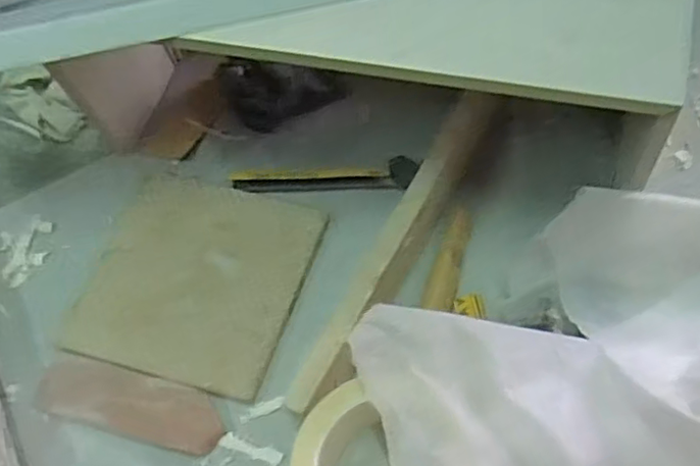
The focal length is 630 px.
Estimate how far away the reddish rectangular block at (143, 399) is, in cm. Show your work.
Endpoints: (42, 378), (226, 432)
Real size: about 12.8 cm
Apparent size = sqrt((226 - 42)^2 + (432 - 378)^2) = 192 px
Depth = focal length * real size / apparent size = 630 * 12.8 / 192 = 42.0 cm
